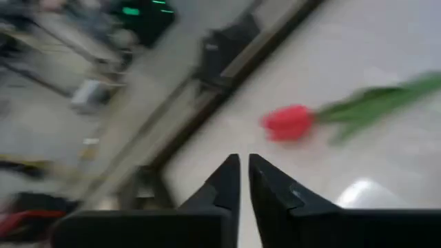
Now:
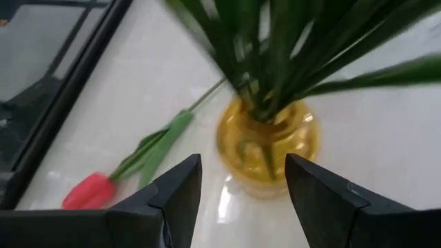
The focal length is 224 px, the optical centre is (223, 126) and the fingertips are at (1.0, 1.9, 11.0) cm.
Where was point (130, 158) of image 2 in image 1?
[337, 104]
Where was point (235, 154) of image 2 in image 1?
out of view
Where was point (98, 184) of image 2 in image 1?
[298, 117]
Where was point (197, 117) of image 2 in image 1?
out of view
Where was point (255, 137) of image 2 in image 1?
out of view
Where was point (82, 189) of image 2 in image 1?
[280, 116]
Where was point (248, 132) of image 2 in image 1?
out of view
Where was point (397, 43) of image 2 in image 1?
out of view
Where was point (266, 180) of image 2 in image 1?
out of view
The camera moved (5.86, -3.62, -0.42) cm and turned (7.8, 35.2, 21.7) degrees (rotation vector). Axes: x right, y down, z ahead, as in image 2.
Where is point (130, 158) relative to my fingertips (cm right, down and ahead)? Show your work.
Same point in image 1: (337, 104)
Lens distortion: small
Corrected for the turn = (337, 104) rotated by (-7.8, -35.2, -21.7) degrees = (184, 124)
Parallax in x = 184 - 130 = 54 px
Pixels from centre = 184 - 223 = -39 px
Depth = (focal length * move right - pixels from centre * move ahead) / parallax = (224 * 5.86 - (-39) * (-0.42)) / 54 = (1312.64 - 16.38) / 54 = 1296.26 / 54 = 24.0 cm
Right of the camera = (x - centre x) * depth / focal length = (130 - 223) * 24.0 / 224 = -10.0 cm
Down from the camera = (y - centre y) * depth / focal length = (158 - 126) * 24.0 / 224 = 3.4 cm
From the fingertips = (right, down, depth) - fingertips = (-10.0, 3.4, 24.0) - (1.0, 1.9, 11.0) = (-11.0, 1.5, 13.0) cm
If I closed now, would that point be between the fingertips? no
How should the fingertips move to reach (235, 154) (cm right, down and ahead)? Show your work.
Same point in image 1: out of view, so can't triangulate
Depth by eye ~ 12.8 cm
Right of the camera = (x - centre x) * depth / focal length = (235 - 223) * 12.8 / 224 = 0.7 cm
Down from the camera = (y - centre y) * depth / focal length = (154 - 126) * 12.8 / 224 = 1.6 cm
From the fingertips = (right, down, depth) - fingertips = (0.7, 1.6, 12.8) - (1.0, 1.9, 11.0) = (-0.3, -0.3, 1.8) cm
If I closed now, would that point be between the fingertips? no
